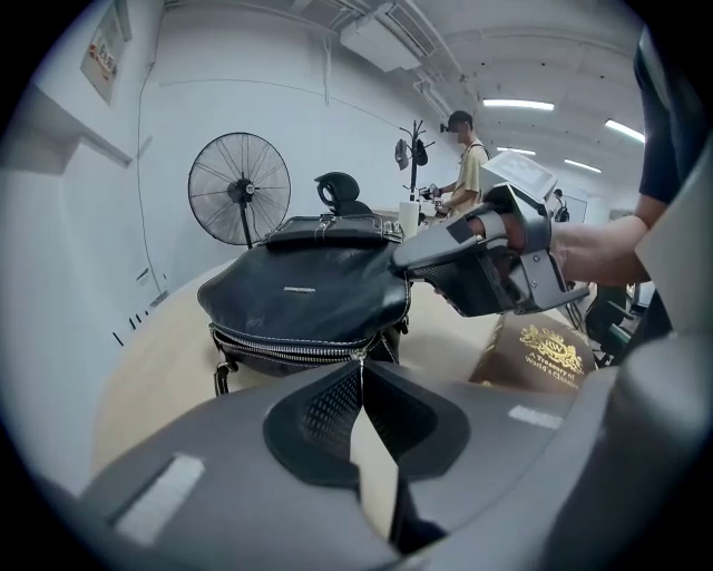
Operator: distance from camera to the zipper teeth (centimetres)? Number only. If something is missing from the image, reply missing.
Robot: 12.0
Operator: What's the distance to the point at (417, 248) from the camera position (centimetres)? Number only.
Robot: 14.9
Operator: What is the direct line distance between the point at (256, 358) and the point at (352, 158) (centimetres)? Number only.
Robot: 226.1
